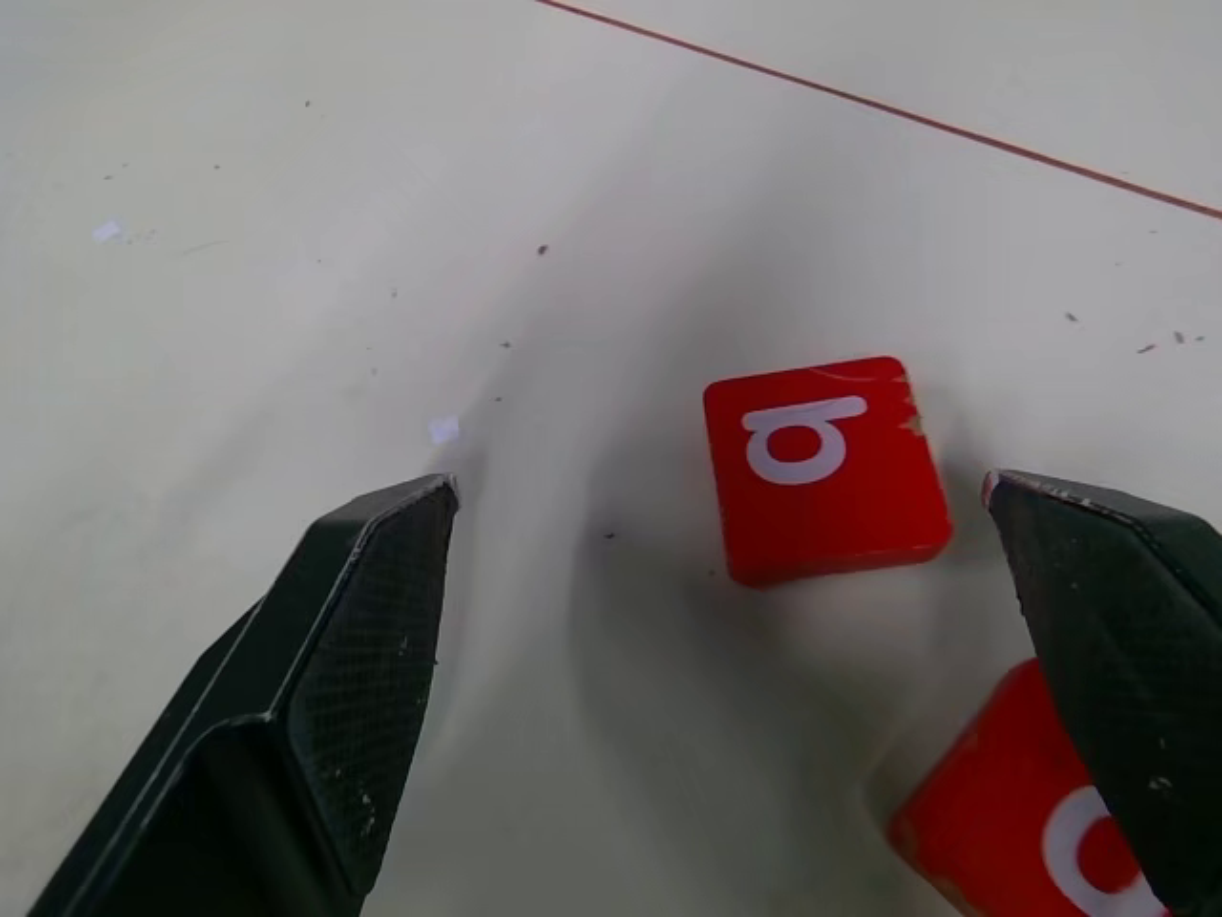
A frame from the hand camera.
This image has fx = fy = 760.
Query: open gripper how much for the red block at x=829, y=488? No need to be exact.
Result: 30 mm
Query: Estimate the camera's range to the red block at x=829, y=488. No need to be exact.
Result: 105 mm
